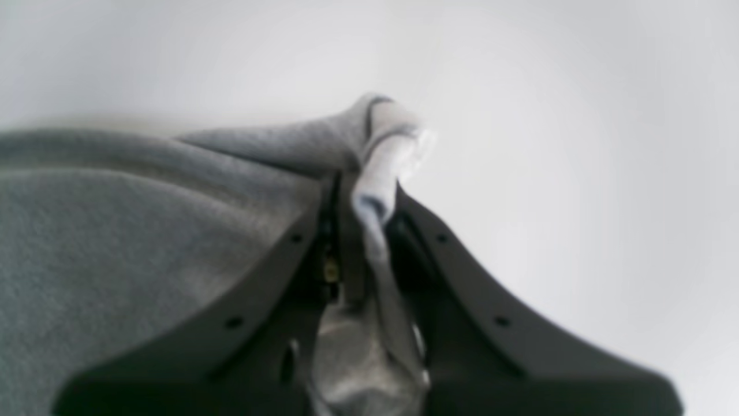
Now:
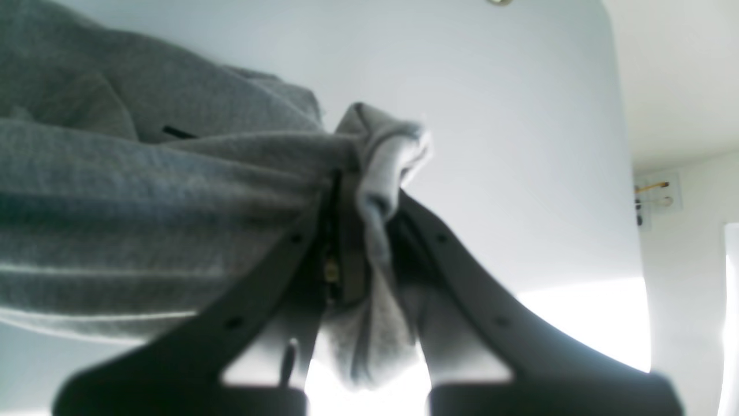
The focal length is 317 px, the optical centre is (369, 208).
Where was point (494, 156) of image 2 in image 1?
out of view
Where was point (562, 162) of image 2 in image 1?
out of view
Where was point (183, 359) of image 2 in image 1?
on the gripper
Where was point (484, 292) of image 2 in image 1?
on the gripper
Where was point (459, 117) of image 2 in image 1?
[714, 160]
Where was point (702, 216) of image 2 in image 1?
out of view
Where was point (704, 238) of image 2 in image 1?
out of view
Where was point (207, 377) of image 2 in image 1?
on the gripper
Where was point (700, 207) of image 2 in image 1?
out of view
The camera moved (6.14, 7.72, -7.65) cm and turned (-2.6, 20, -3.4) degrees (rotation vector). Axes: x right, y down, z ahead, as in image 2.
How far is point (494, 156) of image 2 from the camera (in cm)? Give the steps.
Same point in image 1: out of view, so can't triangulate
Depth by eye ≈ 40.2 cm
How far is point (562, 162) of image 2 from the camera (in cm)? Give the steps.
Same point in image 1: out of view, so can't triangulate
Depth by eye ≈ 43.7 cm
